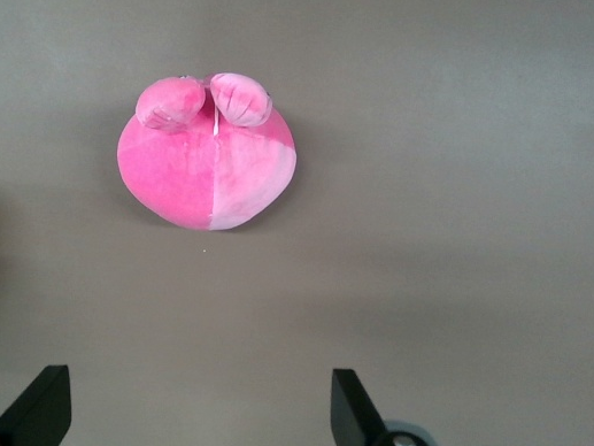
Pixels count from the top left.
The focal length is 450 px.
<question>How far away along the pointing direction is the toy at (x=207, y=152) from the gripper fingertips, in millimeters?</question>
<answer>around 252 millimeters</answer>
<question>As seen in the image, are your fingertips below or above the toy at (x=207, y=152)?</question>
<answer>below</answer>
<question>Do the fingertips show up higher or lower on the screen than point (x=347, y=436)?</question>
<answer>higher</answer>
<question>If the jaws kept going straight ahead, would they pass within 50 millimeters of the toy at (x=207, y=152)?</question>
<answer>no</answer>
